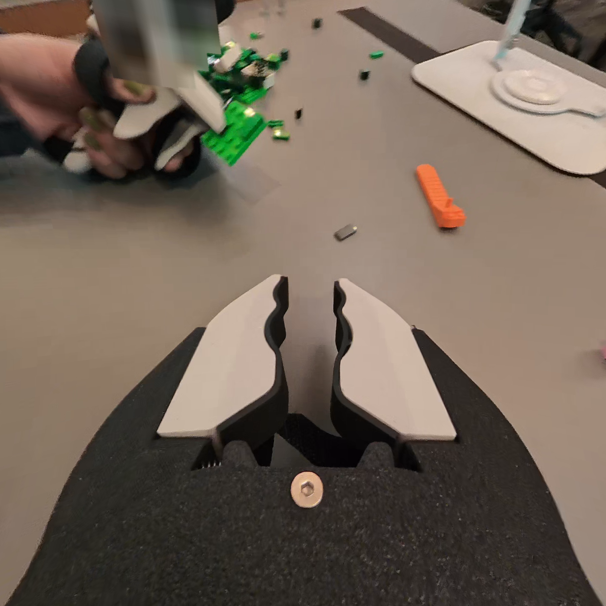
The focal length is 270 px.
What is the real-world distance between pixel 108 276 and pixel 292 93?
26.6 cm

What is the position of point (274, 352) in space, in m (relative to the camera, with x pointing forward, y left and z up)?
(0.085, 0.009, -0.015)

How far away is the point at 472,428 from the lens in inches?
2.48

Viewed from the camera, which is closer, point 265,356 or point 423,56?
point 265,356

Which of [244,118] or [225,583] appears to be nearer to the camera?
[225,583]

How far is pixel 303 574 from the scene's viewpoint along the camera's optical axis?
4.0 cm

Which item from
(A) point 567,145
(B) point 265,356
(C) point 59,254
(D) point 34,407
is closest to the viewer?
(B) point 265,356

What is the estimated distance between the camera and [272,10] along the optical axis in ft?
1.315

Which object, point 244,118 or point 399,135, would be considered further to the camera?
point 399,135

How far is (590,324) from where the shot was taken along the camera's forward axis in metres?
0.172

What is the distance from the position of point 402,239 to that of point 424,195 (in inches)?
2.10

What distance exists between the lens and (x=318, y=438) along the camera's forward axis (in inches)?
5.69

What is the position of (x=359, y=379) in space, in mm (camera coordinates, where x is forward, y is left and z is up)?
(75, -15, -21)

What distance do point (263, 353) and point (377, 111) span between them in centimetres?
30.8

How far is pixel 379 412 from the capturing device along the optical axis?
0.219ft

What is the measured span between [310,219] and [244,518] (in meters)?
0.198

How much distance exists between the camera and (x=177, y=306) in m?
0.181

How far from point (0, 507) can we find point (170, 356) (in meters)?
0.138

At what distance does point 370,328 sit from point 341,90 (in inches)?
12.71

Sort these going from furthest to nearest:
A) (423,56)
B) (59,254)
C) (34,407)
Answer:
(423,56)
(59,254)
(34,407)

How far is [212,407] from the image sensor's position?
0.068 meters

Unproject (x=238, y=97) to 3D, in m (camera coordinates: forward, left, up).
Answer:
(0.286, 0.068, 0.214)

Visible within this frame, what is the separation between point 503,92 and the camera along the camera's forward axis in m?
0.284
